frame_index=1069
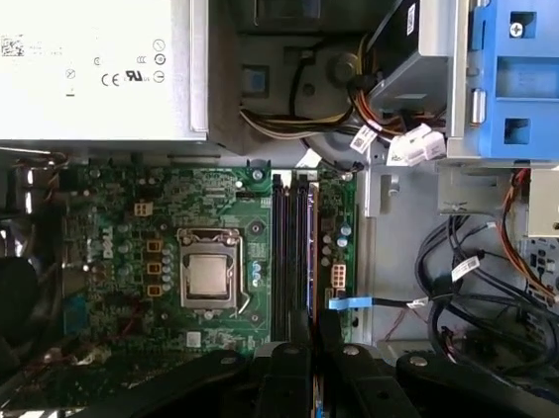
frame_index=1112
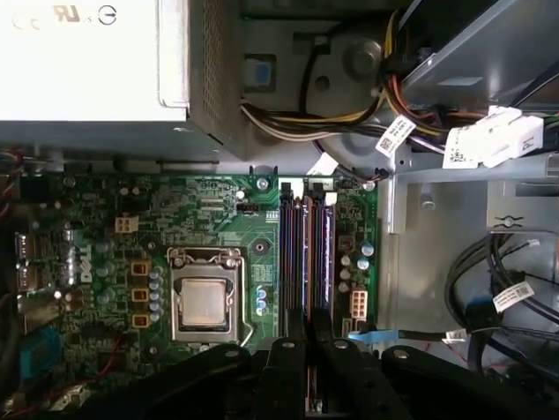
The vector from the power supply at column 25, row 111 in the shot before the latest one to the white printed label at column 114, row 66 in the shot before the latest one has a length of five centimetres.
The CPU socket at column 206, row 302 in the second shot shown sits twenty-four centimetres from the camera.
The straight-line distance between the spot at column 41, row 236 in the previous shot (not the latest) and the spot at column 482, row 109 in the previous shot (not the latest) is twenty-six centimetres.
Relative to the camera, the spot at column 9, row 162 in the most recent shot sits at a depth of nineteen centimetres.
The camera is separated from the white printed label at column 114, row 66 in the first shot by seventeen centimetres.
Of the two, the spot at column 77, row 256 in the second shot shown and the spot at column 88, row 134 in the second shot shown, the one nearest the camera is the spot at column 88, row 134 in the second shot shown.
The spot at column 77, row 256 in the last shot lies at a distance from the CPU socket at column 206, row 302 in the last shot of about ten centimetres.
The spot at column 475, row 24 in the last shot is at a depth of twelve centimetres.
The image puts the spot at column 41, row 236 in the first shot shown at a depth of twenty-five centimetres.
